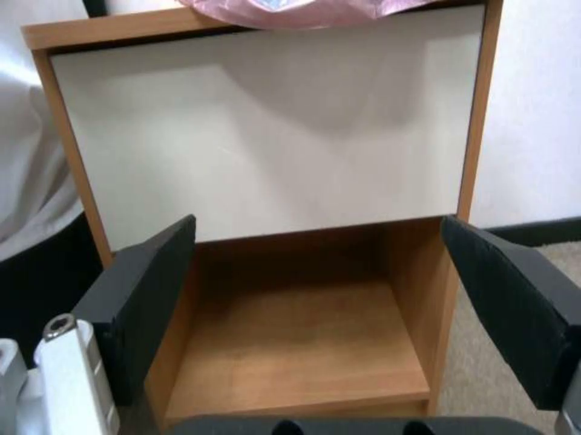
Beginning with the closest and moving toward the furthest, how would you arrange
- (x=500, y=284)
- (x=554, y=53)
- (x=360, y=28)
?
(x=500, y=284), (x=360, y=28), (x=554, y=53)

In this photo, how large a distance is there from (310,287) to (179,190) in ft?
1.16

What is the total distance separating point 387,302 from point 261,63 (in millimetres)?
408

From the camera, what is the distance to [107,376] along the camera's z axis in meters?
0.08

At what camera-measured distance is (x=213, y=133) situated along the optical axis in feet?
0.87

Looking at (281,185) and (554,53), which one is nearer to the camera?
(281,185)

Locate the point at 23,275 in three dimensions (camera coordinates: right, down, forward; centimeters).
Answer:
(-26.3, 4.3, 28.6)

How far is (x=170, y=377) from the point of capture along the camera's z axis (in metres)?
0.43

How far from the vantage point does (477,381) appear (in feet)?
1.65

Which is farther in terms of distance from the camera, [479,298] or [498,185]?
[498,185]

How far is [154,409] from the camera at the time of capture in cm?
39.8

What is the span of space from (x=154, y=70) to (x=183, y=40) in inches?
1.24

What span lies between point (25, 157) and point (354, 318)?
18.69 inches

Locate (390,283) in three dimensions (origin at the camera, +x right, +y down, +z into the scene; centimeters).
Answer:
(18.5, 9.4, 55.4)

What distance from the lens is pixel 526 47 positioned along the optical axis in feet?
1.83

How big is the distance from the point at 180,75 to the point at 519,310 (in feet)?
0.82

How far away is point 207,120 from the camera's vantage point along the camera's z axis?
0.26 meters

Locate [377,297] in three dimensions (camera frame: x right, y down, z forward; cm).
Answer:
(15.9, 11.1, 54.4)

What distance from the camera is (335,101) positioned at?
0.26 metres

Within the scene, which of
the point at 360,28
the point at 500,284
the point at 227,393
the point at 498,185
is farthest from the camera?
the point at 498,185

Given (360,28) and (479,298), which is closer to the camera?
(479,298)

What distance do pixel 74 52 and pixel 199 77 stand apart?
0.329 ft

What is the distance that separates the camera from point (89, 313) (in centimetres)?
7.4
